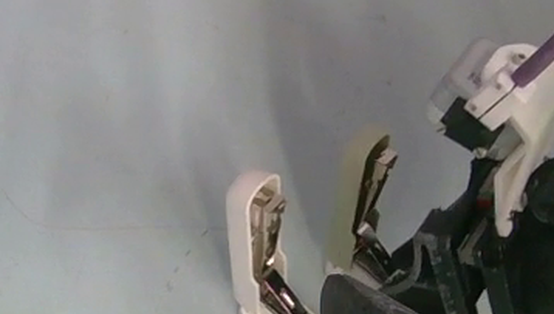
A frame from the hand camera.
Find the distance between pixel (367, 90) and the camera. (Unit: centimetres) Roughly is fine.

56 centimetres

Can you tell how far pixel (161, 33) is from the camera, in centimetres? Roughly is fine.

53 centimetres

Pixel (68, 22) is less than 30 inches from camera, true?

Yep

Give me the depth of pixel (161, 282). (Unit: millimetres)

414 millimetres

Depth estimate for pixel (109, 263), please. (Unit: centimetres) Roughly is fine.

41 centimetres

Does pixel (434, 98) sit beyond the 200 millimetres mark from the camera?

Yep

